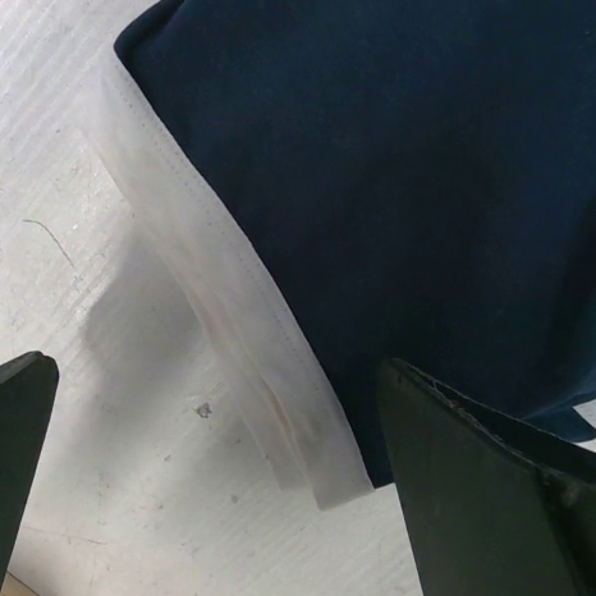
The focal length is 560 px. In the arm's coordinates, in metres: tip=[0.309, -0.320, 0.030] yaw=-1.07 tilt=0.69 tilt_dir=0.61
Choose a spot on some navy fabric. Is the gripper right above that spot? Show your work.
Navy fabric: at (467, 151)
Spot straight below the gripper: (221, 351)
Gap right in the image ≈ 0.063 m
Gap up in the image ≈ 0.058 m
Image right, in the arm's axes = (cos(yaw), sin(yaw)) = (cos(-1.07), sin(-1.07)) = (0.480, -0.877)
Image up, in the arm's axes = (-sin(yaw), cos(yaw)) = (0.877, 0.480)
Move = gap right × image right + gap up × image up = 0.063 × (0.480, -0.877) + 0.058 × (0.877, 0.480) = (0.081, -0.027) m
Target = tip + move = (0.309, -0.320) + (0.081, -0.027) = (0.390, -0.347) m
Length of the move = √(0.081² + (-0.027)²) = 0.085 m
Lined up (within 0.02 m)? 0.085 ≥ 0.02, so no
